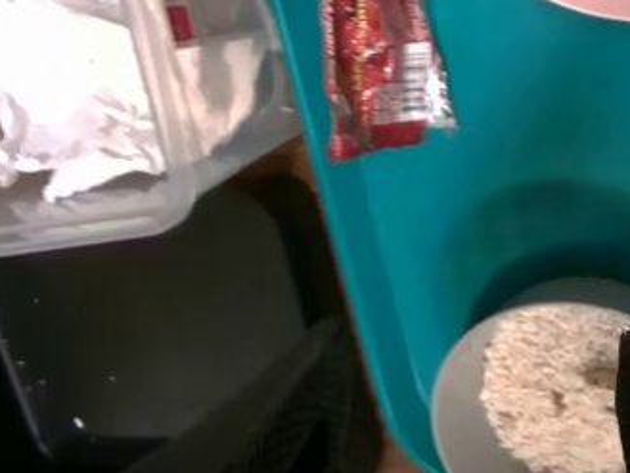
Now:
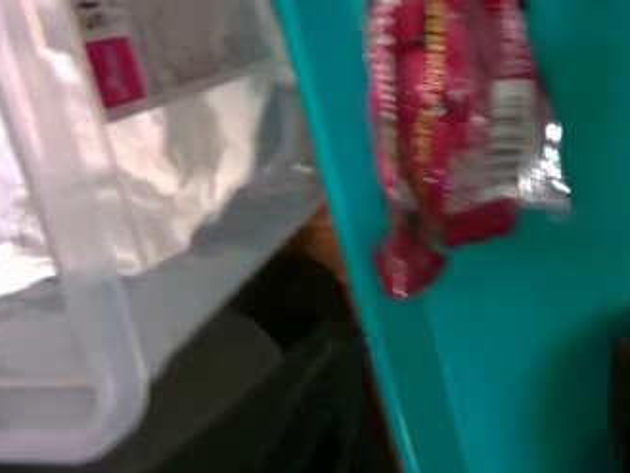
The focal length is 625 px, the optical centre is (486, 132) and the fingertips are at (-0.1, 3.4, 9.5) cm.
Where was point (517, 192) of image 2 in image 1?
[423, 117]
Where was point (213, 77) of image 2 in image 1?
[230, 35]
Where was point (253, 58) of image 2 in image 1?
[253, 27]
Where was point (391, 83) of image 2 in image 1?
[333, 35]
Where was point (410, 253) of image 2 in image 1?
[347, 138]
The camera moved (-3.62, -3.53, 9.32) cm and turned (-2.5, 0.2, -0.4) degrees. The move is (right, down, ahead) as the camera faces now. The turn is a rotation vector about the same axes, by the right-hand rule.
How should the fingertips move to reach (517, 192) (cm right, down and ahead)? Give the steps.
Same point in image 1: (423, 117)
Lens distortion: small
Corrected for the turn = (423, 117) rotated by (2.5, -0.2, 0.4) degrees = (421, 89)
Parallax in y = 89 - 192 = -103 px
Pixels from centre = 89 - 132 = -43 px
Depth = (focal length · move down - pixels from centre · move ahead) / parallax = (625 · (-3.53) - (-43) · 9.32) / (-103) = (-2206.25 - (-400.76)) / (-103) = -1805.49 / (-103) = 17.5 cm
Right of the camera = (x - centre x) · depth / focal length = (517 - 486) · 17.5 / 625 = 0.9 cm
Down from the camera = (y - centre y) · depth / focal length = (192 - 132) · 17.5 / 625 = 1.7 cm
From the fingertips = (right, down, depth) - fingertips = (0.9, 1.7, 17.5) - (-0.1, 3.4, 9.5) = (1.0, -1.7, 8.0) cm
Would the fingertips close on that exact spot? no
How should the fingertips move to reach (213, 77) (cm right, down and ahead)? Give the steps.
Same point in image 1: (230, 35)
Lens distortion: small
Corrected for the turn = (230, 35) rotated by (2.5, -0.2, 0.4) degrees = (226, 5)
Parallax in y = 5 - 77 = -72 px
Pixels from centre = 5 - 132 = -127 px
Depth = (focal length · move down - pixels from centre · move ahead) / parallax = (625 · (-3.53) - (-127) · 9.32) / (-72) = (-2206.25 - (-1183.64)) / (-72) = -1022.61 / (-72) = 14.2 cm
Right of the camera = (x - centre x) · depth / focal length = (213 - 486) · 14.2 / 625 = -6.2 cm
Down from the camera = (y - centre y) · depth / focal length = (77 - 132) · 14.2 / 625 = -1.2 cm
From the fingertips = (right, down, depth) - fingertips = (-6.2, -1.2, 14.2) - (-0.1, 3.4, 9.5) = (-6.1, -4.6, 4.7) cm
Would the fingertips close on that exact spot? no
